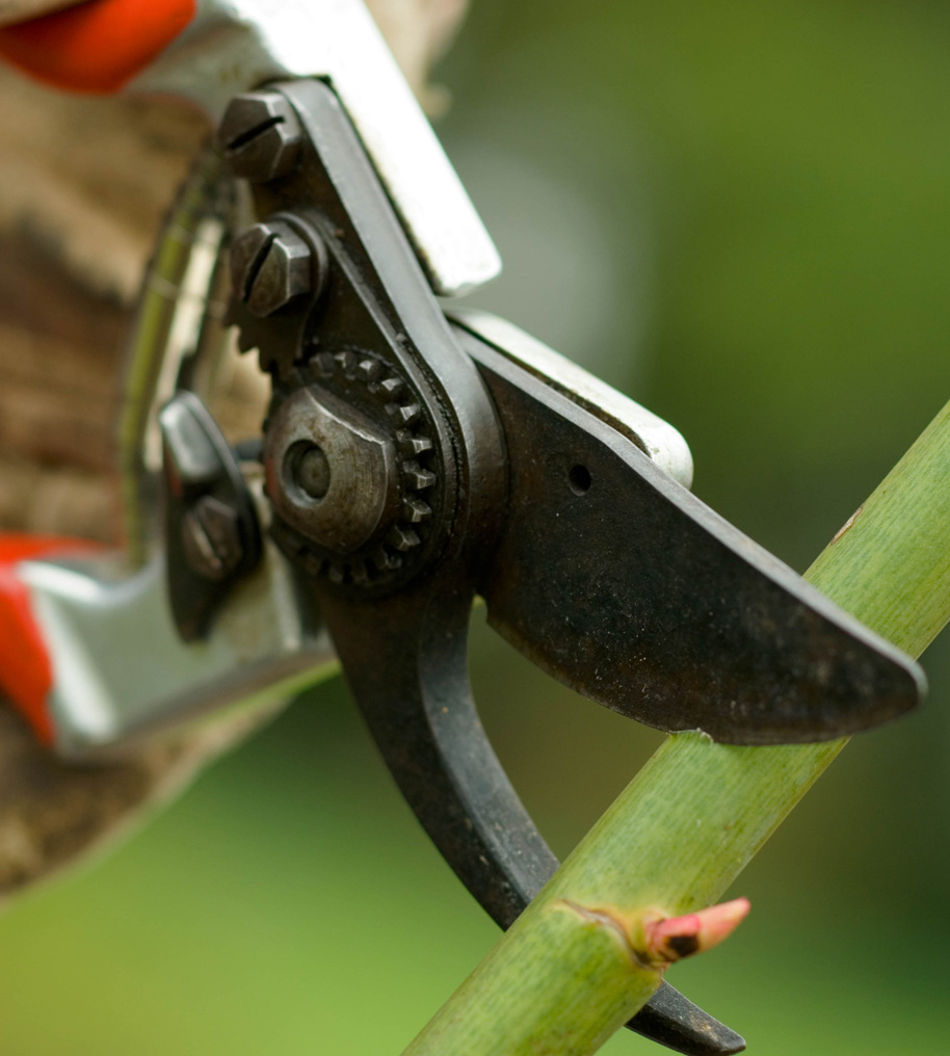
Operator: Distance of the pink bud at x=692, y=930 from the lens? Reply in plain English.
Robot: From the lens, the pink bud at x=692, y=930 is about 11.9 cm away.
Operator: Tell me the distance from the viewpoint to the toothed gear at x=411, y=465. Reply in plain English.
Robot: The range from the camera to the toothed gear at x=411, y=465 is 14.1 cm.
Operator: how far apart the curved cutting blade at x=664, y=589 and the steel screw at x=270, y=267
Reply in plain English.
Robot: Measured in 3D, the distance from the curved cutting blade at x=664, y=589 to the steel screw at x=270, y=267 is 4.7 cm.
Operator: Distance from the spot at pixel x=877, y=615 to the toothed gear at x=411, y=465? Reply in plain English.
Robot: The straight-line distance between the toothed gear at x=411, y=465 and the spot at pixel x=877, y=615 is 4.1 cm.
Operator: Tell me the depth offset from the curved cutting blade at x=664, y=589 to the spot at pixel x=150, y=385. Reply in plain English.
Robot: Compared with the curved cutting blade at x=664, y=589, the spot at pixel x=150, y=385 is farther from the lens by 6.4 cm.
Operator: What's the length of the vector from the pink bud at x=692, y=930 to the spot at pixel x=150, y=385? Reply in plain English.
Robot: The spot at pixel x=150, y=385 lies at a distance from the pink bud at x=692, y=930 of about 10.3 cm.
